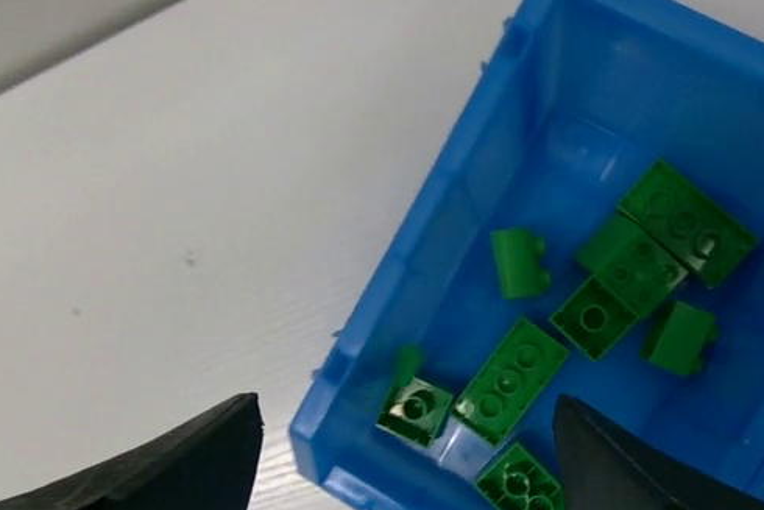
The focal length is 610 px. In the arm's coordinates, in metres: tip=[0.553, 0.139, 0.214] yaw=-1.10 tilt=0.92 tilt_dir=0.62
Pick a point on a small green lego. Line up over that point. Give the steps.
Small green lego: at (516, 484)
Going straight down, the gripper lands at: (484, 380)
Offset right in the picture ≈ 0.017 m
Offset up in the picture ≈ -0.052 m
Picture right, in the arm's axes = (cos(yaw), sin(yaw)) = (cos(-1.10), sin(-1.10)) = (0.454, -0.891)
Picture up, in the arm's axes = (-sin(yaw), cos(yaw)) = (0.891, 0.454)
Move = offset right × picture right + offset up × picture up = 0.017 × (0.454, -0.891) + (-0.052) × (0.891, 0.454) = (-0.039, -0.039) m
Goal = tip + move = (0.553, 0.139) + (-0.039, -0.039) = (0.514, 0.100) m
Distance to move = √((-0.039)² + (-0.039)²) = 0.055 m
Already lined up (within 0.02 m)? 0.055 ≥ 0.02, so no
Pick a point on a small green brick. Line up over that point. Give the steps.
Small green brick: at (593, 320)
Going straight down, the gripper lands at: (484, 380)
Offset right in the picture ≈ 0.056 m
Offset up in the picture ≈ 0.030 m
Picture right, in the arm's axes = (cos(yaw), sin(yaw)) = (cos(-1.10), sin(-1.10)) = (0.454, -0.891)
Picture up, in the arm's axes = (-sin(yaw), cos(yaw)) = (0.891, 0.454)
Move = offset right × picture right + offset up × picture up = 0.056 × (0.454, -0.891) + 0.030 × (0.891, 0.454) = (0.052, -0.036) m
Goal = tip + move = (0.553, 0.139) + (0.052, -0.036) = (0.605, 0.103) m
Distance to move = √(0.052² + (-0.036)²) = 0.063 m
Already lined up (within 0.02 m)? 0.063 ≥ 0.02, so no
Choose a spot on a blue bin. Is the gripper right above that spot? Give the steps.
Blue bin: at (607, 80)
Going straight down, the gripper lands at: (484, 380)
Offset right in the picture ≈ 0.060 m
Offset up in the picture ≈ 0.133 m
Picture right, in the arm's axes = (cos(yaw), sin(yaw)) = (cos(-1.10), sin(-1.10)) = (0.454, -0.891)
Picture up, in the arm's axes = (-sin(yaw), cos(yaw)) = (0.891, 0.454)
Move = offset right × picture right + offset up × picture up = 0.060 × (0.454, -0.891) + 0.133 × (0.891, 0.454) = (0.146, 0.007) m
Goal = tip + move = (0.553, 0.139) + (0.146, 0.007) = (0.699, 0.146) m
Distance to move = √(0.146² + 0.007²) = 0.146 m
Lined up (within 0.02 m)? 0.146 ≥ 0.02, so no
